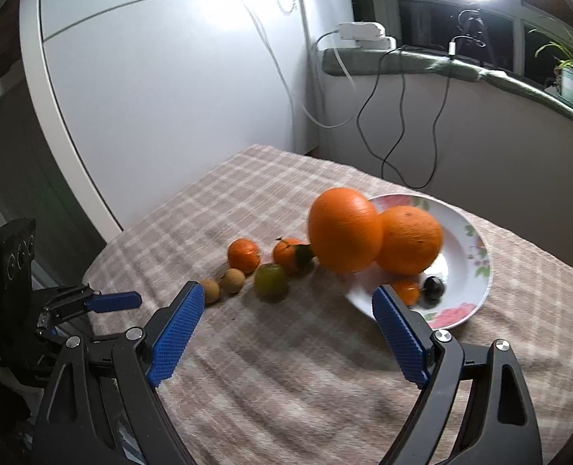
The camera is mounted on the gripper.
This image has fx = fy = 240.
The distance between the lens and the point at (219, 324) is 22.0 cm.
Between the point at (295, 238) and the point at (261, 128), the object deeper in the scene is the point at (261, 128).
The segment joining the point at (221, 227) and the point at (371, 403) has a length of 28.2 cm.
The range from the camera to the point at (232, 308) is 23.3 cm.
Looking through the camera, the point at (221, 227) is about 32.8 cm away.
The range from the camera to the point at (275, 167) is 42.6 cm.
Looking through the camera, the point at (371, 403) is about 14.3 cm away.
